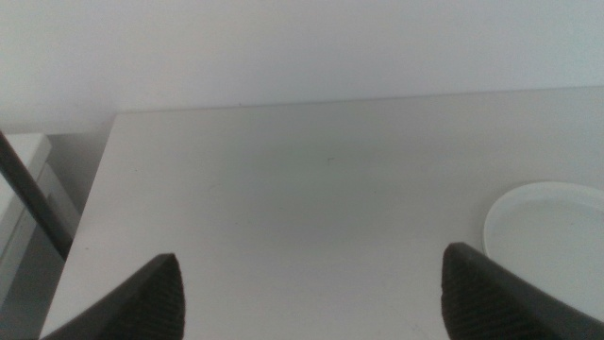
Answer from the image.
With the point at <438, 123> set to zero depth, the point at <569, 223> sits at -129 mm.
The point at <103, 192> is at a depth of 495 mm.
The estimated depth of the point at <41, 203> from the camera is 400 mm.
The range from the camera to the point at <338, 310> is 388 mm.
